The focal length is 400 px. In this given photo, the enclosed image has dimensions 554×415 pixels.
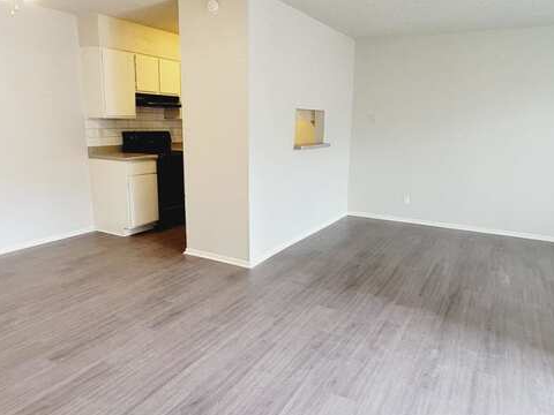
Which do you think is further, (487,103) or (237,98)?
(487,103)

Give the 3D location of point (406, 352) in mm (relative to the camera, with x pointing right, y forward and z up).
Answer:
(782, 2436, -870)

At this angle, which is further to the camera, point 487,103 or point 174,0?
point 487,103

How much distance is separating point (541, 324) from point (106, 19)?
4.89 metres

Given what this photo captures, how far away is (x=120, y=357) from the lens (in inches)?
92.2

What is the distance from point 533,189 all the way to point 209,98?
3875 mm

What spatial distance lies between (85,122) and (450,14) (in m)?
4.13

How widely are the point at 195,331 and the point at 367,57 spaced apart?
172 inches

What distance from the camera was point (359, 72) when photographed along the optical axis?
5.53 metres

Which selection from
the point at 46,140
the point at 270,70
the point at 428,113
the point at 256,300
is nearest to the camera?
the point at 256,300

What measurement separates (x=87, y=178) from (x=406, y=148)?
406 cm

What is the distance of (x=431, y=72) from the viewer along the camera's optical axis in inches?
200

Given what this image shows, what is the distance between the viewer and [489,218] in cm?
504

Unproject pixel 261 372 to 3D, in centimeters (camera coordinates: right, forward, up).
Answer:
(-8, 222, -90)

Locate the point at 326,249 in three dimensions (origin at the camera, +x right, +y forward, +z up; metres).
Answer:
(0.53, 4.33, -0.45)

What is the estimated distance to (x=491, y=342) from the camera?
8.36 ft

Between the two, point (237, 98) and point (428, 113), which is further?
point (428, 113)

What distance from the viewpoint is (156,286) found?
10.9 ft

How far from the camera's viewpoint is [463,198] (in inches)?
203

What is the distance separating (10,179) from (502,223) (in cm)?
554

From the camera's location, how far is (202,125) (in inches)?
147

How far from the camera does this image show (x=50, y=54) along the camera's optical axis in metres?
4.24

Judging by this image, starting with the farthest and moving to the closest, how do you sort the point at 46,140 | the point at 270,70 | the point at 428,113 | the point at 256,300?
the point at 428,113 > the point at 46,140 > the point at 270,70 > the point at 256,300
